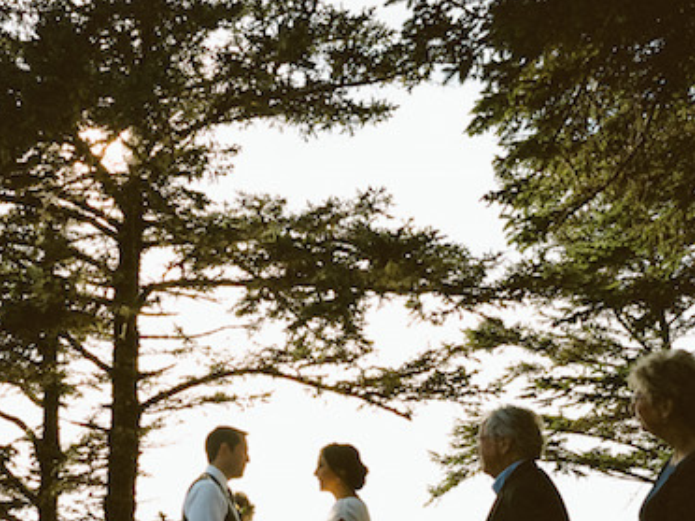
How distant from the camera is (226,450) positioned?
486cm

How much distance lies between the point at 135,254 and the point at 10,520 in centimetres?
628

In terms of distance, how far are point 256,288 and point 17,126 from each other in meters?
3.18

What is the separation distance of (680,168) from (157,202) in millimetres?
5314

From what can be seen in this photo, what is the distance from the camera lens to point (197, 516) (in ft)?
14.4

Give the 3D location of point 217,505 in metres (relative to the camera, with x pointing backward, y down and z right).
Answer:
(-4.44, 1.45, -0.77)

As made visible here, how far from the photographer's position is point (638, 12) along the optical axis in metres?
4.48

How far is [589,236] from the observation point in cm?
1116

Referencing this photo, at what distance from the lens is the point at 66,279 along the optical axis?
324 inches

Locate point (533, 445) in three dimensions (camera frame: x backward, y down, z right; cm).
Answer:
(-409, 97, 97)

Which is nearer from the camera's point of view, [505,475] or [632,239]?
[505,475]

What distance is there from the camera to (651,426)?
351cm

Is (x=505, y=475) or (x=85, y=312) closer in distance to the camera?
(x=505, y=475)

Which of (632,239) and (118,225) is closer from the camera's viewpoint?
(632,239)

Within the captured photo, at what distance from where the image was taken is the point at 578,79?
192 inches

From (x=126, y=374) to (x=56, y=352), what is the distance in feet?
3.99

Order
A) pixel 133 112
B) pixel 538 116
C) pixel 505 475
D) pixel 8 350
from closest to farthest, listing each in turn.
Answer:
pixel 505 475 < pixel 538 116 < pixel 133 112 < pixel 8 350

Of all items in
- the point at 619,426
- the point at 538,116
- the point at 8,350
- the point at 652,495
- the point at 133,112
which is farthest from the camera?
the point at 619,426

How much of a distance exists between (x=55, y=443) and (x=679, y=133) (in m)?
11.0

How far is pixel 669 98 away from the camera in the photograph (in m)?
4.96

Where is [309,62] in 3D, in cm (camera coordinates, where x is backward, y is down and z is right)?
(-909, -225, -46)

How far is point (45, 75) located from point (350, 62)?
3.49 metres

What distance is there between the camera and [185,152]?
8650 millimetres
